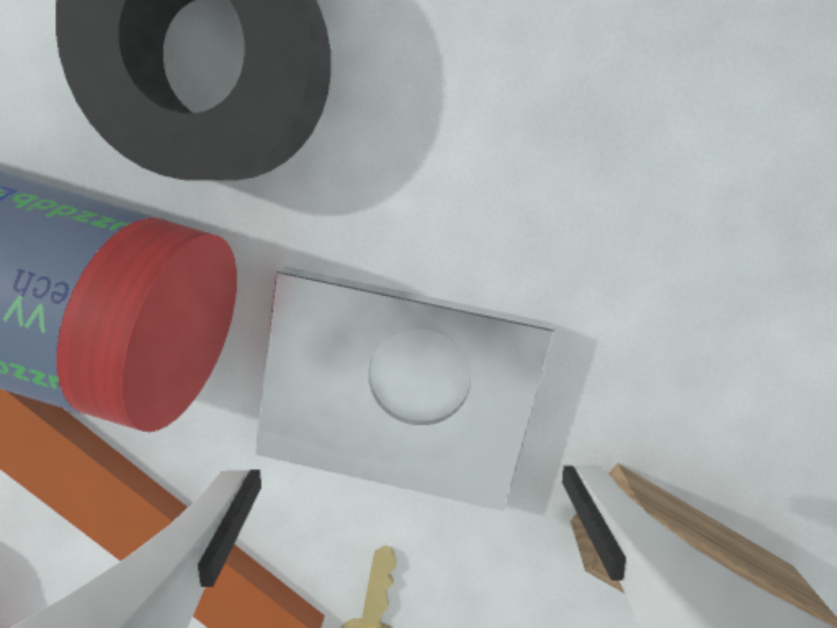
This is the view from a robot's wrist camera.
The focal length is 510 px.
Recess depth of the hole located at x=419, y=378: 0.3 cm
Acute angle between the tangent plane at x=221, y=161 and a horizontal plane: 0°
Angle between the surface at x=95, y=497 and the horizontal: 0°
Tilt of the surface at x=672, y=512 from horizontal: 90°
